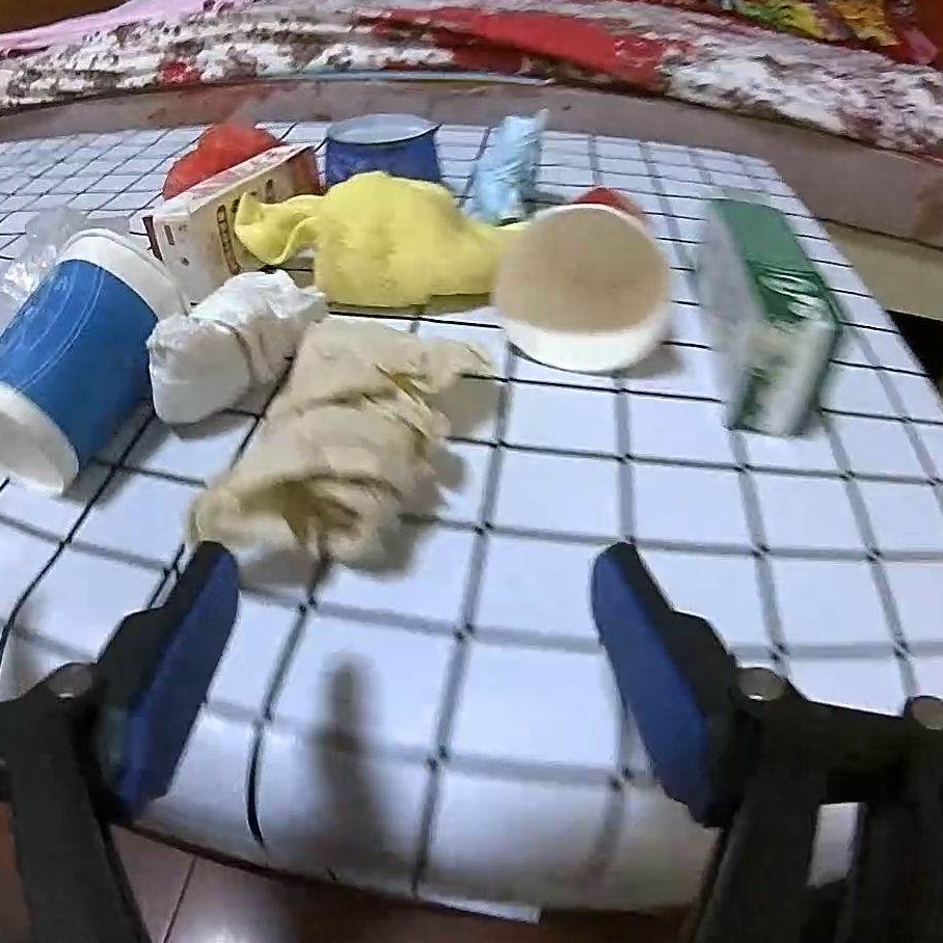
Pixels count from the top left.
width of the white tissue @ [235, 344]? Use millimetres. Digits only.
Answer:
39
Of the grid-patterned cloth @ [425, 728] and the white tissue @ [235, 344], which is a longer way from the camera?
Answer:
white tissue
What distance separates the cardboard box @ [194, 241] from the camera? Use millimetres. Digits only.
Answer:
284
